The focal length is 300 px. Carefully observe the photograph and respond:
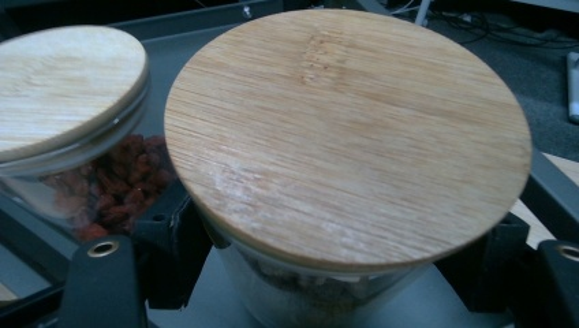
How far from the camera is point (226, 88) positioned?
67 millimetres

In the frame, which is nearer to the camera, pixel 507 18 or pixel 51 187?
pixel 51 187

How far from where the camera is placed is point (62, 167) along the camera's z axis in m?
0.088

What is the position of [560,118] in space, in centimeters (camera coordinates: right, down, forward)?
(113.0, -18.9, 122.6)

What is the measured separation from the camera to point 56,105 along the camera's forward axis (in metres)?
0.088

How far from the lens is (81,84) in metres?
0.094

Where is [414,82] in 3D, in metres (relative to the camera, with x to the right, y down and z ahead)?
(0.029, -0.019, 0.069)

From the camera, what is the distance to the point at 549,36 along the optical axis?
1.553m

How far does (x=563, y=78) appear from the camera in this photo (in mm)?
1372

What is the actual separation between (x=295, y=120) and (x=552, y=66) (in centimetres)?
192.5

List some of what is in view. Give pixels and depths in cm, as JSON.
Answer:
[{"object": "lid", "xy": [348, 129], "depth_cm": 6.0}]

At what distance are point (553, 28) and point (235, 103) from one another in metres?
2.211

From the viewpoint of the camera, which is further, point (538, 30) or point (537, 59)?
point (538, 30)

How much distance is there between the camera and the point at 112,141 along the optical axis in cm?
9.4

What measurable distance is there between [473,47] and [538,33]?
38.7 cm

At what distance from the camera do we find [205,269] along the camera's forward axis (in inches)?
5.65

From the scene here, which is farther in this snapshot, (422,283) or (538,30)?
(538,30)

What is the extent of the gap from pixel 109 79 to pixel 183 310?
0.329 feet
